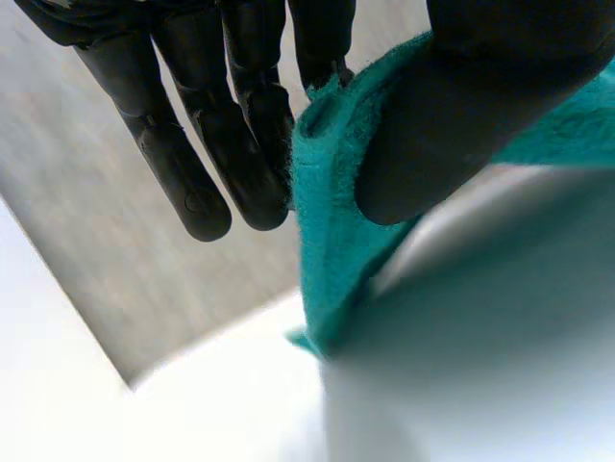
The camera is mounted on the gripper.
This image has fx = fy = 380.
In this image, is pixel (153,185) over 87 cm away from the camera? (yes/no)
No
